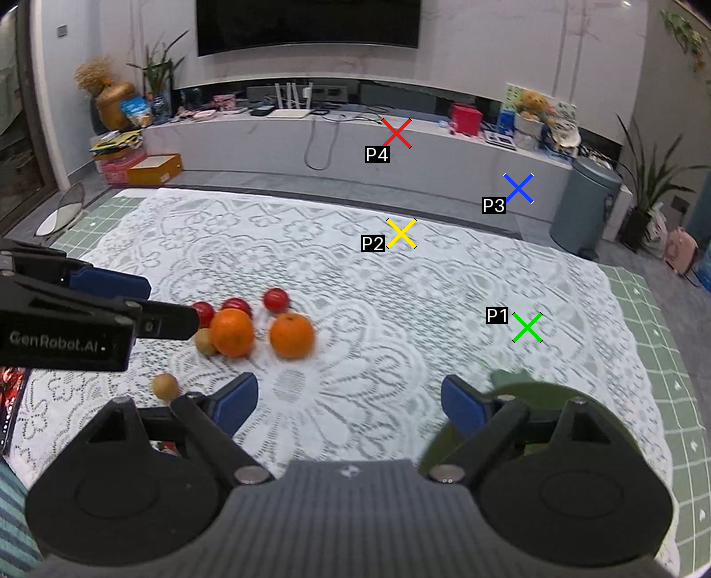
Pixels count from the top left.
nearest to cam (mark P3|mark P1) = mark P1
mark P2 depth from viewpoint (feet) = 1.6
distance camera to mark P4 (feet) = 4.5
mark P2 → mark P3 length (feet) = 3.9
